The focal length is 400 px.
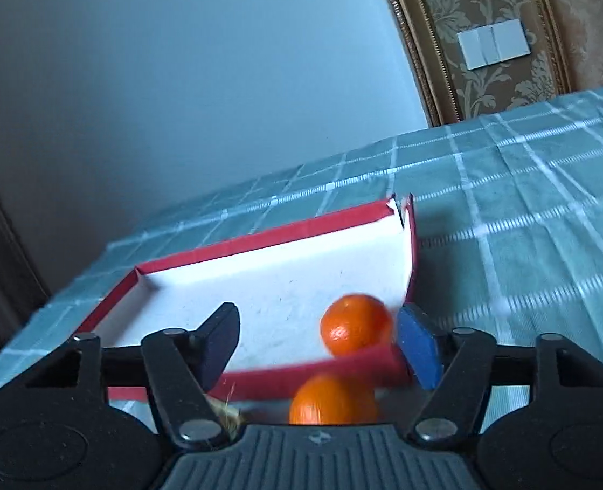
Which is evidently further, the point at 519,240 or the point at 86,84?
the point at 86,84

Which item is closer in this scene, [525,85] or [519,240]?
[519,240]

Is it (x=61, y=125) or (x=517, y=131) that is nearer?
(x=517, y=131)

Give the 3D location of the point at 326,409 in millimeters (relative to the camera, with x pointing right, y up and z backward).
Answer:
(11, -74, -172)

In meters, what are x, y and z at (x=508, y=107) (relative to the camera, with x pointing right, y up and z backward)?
(0.489, 0.320, -0.824)

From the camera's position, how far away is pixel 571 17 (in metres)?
0.762

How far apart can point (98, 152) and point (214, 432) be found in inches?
42.58

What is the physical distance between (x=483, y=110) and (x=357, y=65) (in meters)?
0.316

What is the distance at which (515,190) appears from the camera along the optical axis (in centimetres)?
35.2

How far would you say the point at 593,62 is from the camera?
80.6 cm

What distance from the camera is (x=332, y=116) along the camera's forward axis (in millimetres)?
915

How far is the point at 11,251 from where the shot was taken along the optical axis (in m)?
1.031

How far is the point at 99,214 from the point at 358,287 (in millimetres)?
945

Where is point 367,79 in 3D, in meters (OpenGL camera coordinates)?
(0.152, 0.384, -0.876)

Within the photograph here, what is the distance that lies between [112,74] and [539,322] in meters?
1.037

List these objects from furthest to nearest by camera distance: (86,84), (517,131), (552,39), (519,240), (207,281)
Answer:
(86,84) → (552,39) → (517,131) → (207,281) → (519,240)

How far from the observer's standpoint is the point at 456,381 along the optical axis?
0.234 feet

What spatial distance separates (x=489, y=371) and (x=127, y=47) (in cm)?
105.0

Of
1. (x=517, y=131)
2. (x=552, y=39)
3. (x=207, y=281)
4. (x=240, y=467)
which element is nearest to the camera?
(x=240, y=467)

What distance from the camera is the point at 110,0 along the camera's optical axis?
80.4cm

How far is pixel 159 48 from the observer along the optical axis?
2.813 ft

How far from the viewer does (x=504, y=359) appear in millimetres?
84

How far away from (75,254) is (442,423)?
123.9cm
